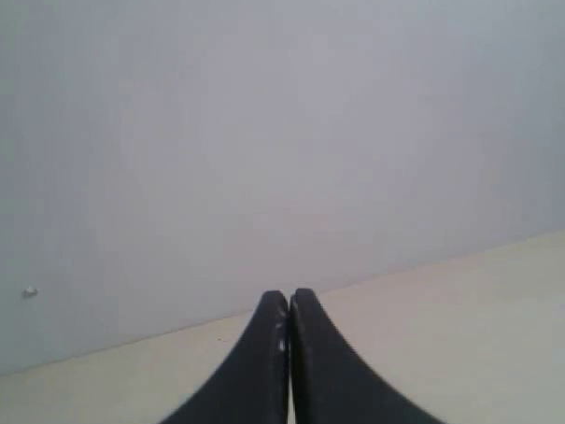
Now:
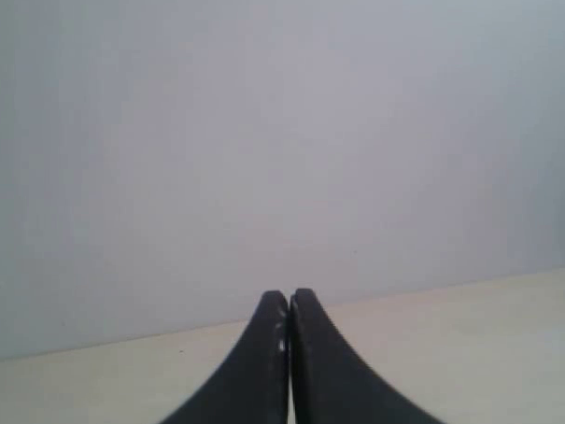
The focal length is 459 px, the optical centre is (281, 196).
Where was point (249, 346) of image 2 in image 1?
on the gripper
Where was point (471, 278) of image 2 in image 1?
[509, 237]
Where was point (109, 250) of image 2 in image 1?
[139, 248]
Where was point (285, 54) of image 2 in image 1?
[289, 28]
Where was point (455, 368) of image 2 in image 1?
[501, 332]
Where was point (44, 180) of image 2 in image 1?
[67, 186]
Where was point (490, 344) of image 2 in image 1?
[536, 303]
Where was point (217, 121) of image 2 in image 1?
[228, 107]
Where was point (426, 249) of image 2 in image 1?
[459, 212]
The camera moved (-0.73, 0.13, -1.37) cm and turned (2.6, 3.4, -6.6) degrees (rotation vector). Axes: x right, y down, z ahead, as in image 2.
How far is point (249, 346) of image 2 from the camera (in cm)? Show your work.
In image 1: it moves with the camera, so can't triangulate
Estimated depth ~ 9.0 cm
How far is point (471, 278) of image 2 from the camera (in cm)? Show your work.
In image 1: (509, 237)
Lens distortion: small
With the camera's turn undone = (509, 237) rotated by (-2.6, -3.4, 6.6) degrees = (470, 281)
Parallax in y = 281 - 278 = 3 px, too small to triangulate
Estimated depth ~ 69.1 cm
